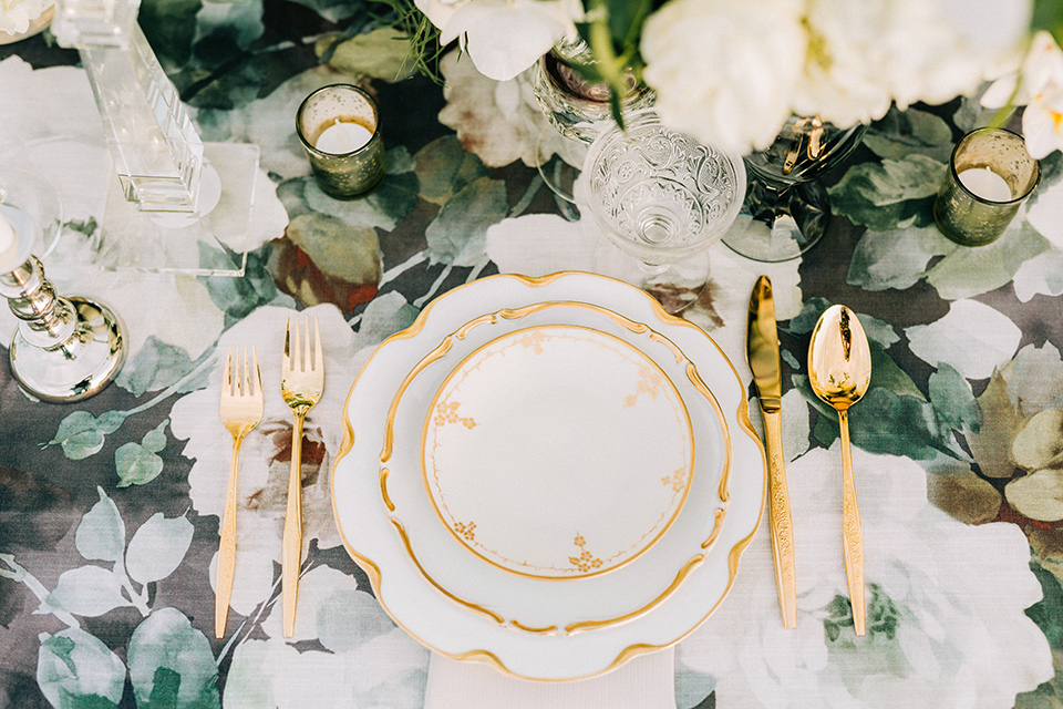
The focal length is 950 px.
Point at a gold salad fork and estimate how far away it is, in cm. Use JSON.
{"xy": [300, 403], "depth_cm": 61.3}
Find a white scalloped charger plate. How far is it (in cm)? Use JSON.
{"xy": [478, 628], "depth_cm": 53.8}
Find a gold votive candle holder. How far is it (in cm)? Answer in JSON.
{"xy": [984, 186], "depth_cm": 64.5}
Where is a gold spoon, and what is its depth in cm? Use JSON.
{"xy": [842, 392], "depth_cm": 60.8}
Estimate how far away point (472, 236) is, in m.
0.663
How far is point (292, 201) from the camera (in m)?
0.675
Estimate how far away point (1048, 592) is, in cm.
57.9
